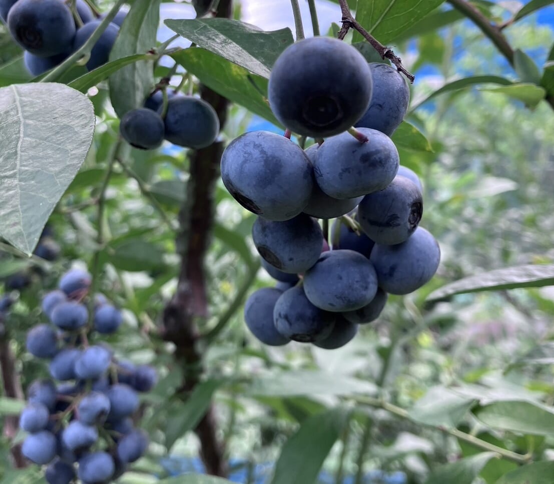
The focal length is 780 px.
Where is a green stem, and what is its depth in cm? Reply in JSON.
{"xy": [449, 431], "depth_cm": 23.9}
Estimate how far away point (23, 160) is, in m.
0.117
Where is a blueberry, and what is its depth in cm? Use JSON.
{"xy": [319, 87], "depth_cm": 11.8}
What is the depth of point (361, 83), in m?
0.119
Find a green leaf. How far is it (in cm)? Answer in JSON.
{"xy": [236, 41], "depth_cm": 13.9}
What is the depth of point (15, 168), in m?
0.117
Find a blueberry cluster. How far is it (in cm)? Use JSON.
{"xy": [330, 192], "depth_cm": 13.4}
